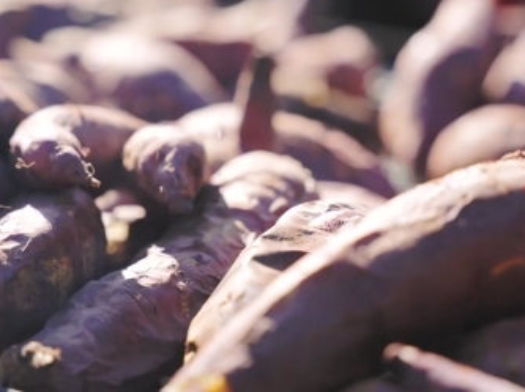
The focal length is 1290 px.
Do you know how wide the sweet potato located at (281,134) is? I need it in inches. Answer in JSON.

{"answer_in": 2.4}

I need to know which of the reddish-brown potato located at (439,73) and the sweet potato located at (281,134) is farther from the camera. Answer in JSON.

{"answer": "reddish-brown potato"}

